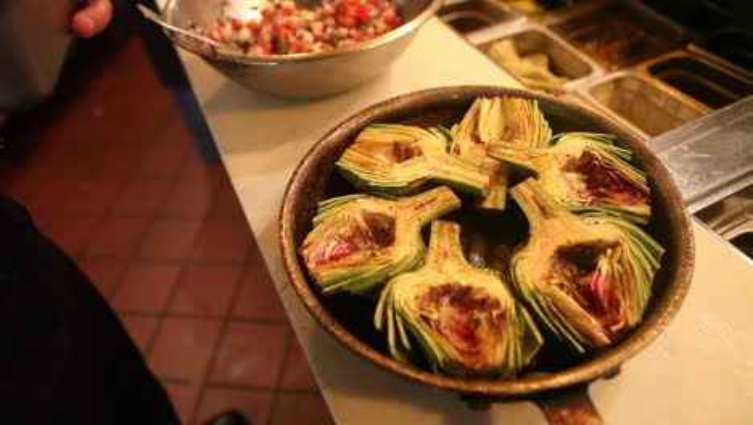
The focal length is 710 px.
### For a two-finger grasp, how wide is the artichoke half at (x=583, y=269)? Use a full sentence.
The real width of the artichoke half at (x=583, y=269) is roughly 7.7 centimetres.

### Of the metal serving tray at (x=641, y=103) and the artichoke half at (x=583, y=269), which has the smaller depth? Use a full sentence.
The metal serving tray at (x=641, y=103) and the artichoke half at (x=583, y=269) differ in depth, and the closer of them is the artichoke half.

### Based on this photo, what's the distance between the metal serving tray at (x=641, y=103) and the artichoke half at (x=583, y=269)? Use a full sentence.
The estimated distance from the artichoke half at (x=583, y=269) to the metal serving tray at (x=641, y=103) is 30.0 centimetres.

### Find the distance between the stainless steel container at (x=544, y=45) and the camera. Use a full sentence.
The stainless steel container at (x=544, y=45) sits 72.0 centimetres from the camera.

